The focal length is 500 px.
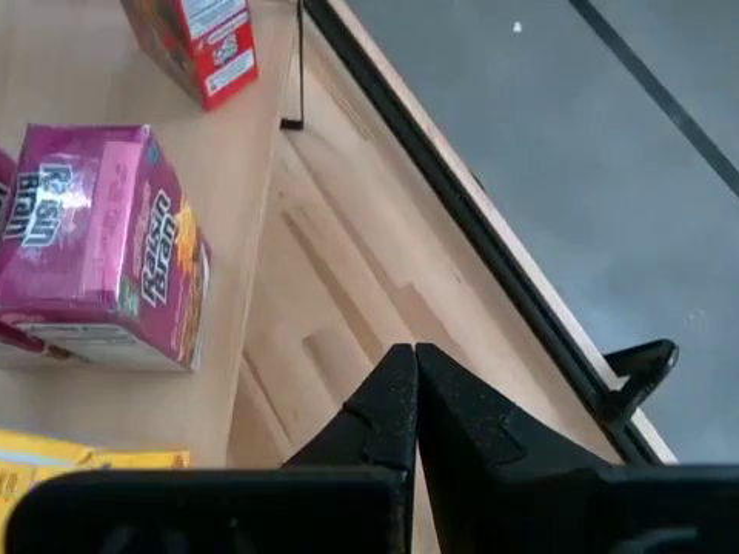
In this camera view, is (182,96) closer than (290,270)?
Yes

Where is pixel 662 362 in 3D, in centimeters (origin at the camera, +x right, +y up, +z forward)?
(24.5, -7.1, 41.3)

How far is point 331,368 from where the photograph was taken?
0.425 meters

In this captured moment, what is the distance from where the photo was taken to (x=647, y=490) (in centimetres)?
3.4

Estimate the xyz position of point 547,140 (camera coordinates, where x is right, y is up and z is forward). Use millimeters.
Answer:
(561, 430, 1573)

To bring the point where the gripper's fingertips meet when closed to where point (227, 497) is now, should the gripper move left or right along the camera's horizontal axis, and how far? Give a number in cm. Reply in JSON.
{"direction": "left", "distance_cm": 2.1}

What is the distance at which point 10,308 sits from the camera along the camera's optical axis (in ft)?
0.515

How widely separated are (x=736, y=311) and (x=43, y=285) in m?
1.761

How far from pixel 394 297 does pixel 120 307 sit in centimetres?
30.6

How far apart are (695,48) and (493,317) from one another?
6.310 feet

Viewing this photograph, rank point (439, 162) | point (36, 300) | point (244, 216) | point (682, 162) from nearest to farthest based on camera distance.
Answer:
point (36, 300) → point (244, 216) → point (439, 162) → point (682, 162)

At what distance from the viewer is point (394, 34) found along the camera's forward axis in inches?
64.53

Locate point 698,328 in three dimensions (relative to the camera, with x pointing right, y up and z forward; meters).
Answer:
(0.944, -0.148, 1.421)

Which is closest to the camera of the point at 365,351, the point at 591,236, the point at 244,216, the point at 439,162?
the point at 244,216

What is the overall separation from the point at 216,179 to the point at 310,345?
0.175 m

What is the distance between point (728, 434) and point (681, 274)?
458mm

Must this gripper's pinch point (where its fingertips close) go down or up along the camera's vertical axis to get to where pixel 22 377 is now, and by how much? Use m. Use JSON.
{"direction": "down", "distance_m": 0.034}

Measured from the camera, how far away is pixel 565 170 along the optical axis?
154.6cm

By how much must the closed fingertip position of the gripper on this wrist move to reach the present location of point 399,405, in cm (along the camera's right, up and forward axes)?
(-0.6, 0.0, -3.5)

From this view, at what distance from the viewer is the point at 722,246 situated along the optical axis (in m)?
1.524

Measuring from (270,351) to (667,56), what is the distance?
196.6cm

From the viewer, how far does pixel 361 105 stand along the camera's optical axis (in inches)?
20.19

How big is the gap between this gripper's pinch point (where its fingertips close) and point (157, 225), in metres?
0.135

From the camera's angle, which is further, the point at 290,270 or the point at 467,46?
the point at 467,46

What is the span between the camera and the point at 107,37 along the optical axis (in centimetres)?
33.4

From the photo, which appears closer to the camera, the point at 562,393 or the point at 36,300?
the point at 36,300

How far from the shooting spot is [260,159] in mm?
317
